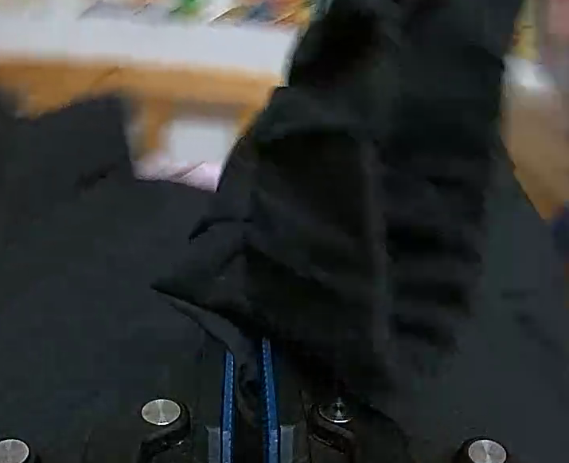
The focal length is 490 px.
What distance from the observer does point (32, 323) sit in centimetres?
26.3

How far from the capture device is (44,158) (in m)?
0.381

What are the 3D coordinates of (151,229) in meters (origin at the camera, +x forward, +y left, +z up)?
(0.355, 0.098, 0.000)

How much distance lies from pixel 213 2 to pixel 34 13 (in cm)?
37.9

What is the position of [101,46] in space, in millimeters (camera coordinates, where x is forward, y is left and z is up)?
(884, 362, 366)

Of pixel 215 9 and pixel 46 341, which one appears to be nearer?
pixel 46 341

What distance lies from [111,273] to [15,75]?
76.5 centimetres

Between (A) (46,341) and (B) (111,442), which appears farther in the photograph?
(A) (46,341)

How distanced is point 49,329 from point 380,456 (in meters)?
0.244

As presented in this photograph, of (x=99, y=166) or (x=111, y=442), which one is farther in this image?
(x=99, y=166)

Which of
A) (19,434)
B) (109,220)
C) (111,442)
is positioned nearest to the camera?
(111,442)

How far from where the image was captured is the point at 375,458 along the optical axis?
0.236ft

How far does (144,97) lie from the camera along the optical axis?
0.882 metres

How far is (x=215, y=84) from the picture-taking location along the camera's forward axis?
87.8 centimetres

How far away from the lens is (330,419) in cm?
8.2

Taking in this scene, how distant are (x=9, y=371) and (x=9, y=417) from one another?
1.24 inches

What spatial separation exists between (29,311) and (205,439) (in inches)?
9.37

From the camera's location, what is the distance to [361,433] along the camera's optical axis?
79 millimetres

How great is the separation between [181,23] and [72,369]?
791 millimetres

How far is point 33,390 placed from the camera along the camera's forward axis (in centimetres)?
22.3

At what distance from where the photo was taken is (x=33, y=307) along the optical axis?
0.275 meters

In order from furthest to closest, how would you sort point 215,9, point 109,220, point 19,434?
1. point 215,9
2. point 109,220
3. point 19,434

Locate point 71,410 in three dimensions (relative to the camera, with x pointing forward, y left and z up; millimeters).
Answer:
(218, 104, -91)
